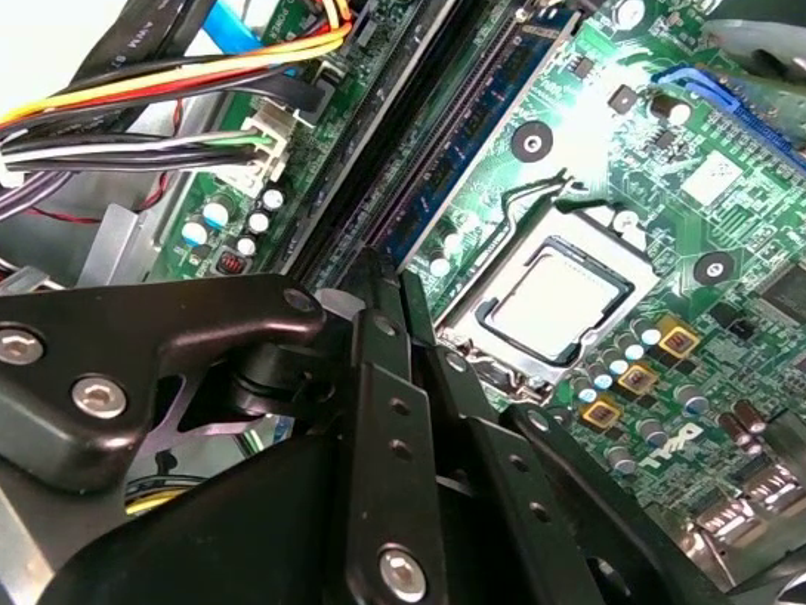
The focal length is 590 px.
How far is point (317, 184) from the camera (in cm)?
16.9
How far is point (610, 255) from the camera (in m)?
0.181
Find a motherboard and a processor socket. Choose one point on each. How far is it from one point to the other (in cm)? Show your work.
Motherboard: at (592, 191), depth ≈ 17.5 cm
Processor socket: at (568, 277), depth ≈ 18.5 cm
Gap in the image plane ≈ 2.5 cm
Depth gap = 18.5 - 17.5 = 1.0 cm
Straight-line distance = √(gap in the image plane² + depth gap²) = √(2.5² + 1.0²) = 2.7 cm
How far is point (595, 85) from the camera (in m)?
0.160
